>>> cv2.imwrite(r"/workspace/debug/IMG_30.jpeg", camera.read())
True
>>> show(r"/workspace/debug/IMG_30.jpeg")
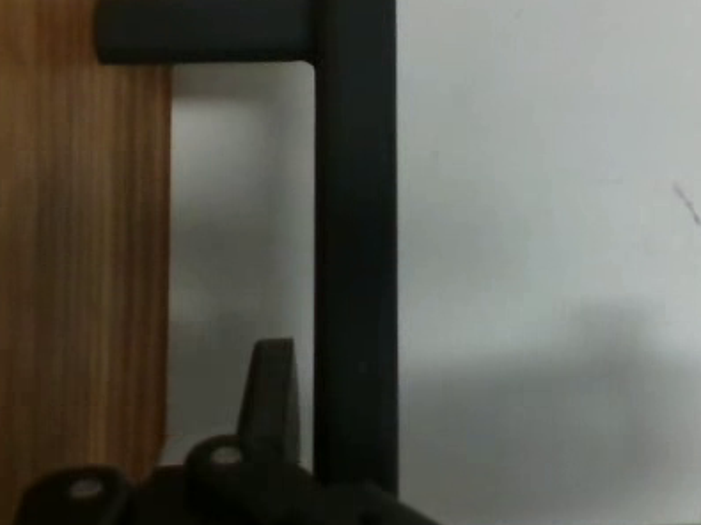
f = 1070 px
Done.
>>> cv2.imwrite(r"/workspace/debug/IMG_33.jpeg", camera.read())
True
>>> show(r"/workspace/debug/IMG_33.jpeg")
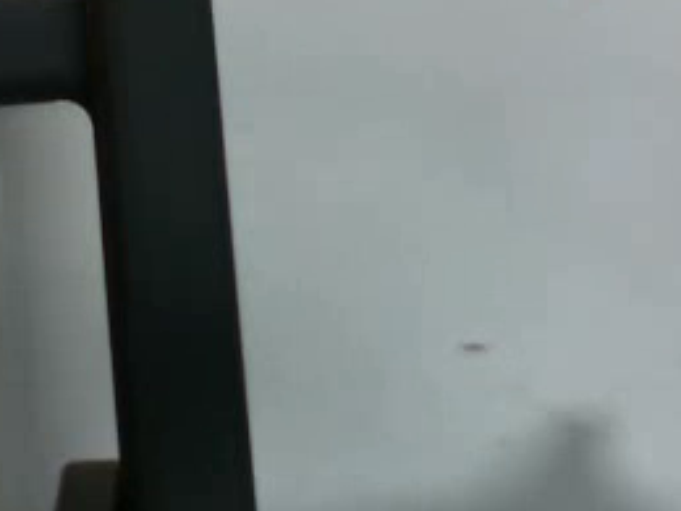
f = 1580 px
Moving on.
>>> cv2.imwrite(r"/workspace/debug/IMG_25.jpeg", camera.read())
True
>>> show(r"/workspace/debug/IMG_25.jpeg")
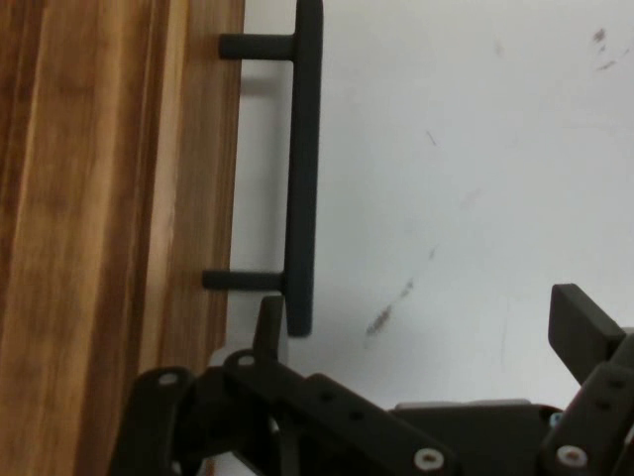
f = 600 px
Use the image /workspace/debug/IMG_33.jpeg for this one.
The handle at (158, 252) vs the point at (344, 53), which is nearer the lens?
handle at (158, 252)

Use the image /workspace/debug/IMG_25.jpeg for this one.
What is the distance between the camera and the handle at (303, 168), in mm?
298

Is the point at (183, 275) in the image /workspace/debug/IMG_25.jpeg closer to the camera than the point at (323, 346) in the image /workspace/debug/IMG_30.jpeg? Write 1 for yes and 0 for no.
0

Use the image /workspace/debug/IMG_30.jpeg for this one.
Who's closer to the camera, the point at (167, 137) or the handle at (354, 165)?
handle at (354, 165)

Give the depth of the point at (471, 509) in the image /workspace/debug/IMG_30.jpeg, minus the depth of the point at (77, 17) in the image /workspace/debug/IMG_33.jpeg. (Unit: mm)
73

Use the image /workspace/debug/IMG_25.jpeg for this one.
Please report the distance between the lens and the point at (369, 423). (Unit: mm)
105

